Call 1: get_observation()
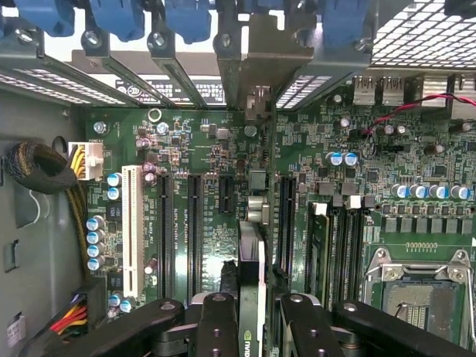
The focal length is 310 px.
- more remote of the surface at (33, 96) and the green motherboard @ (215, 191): The green motherboard @ (215, 191)
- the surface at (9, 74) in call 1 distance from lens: 11.4cm
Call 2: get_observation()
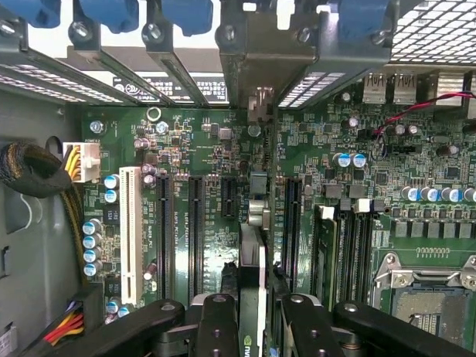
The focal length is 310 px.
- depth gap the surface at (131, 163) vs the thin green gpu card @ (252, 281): 6.7cm
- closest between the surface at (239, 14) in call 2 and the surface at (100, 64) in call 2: The surface at (239, 14) in call 2
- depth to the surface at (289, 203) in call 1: 20.4cm
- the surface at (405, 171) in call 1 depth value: 20.4cm
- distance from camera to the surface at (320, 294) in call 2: 19.2cm
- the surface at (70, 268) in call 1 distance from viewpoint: 19.7cm
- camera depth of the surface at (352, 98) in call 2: 18.5cm
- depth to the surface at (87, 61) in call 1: 10.5cm
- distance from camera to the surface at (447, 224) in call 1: 20.0cm
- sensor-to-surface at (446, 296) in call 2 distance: 20.1cm
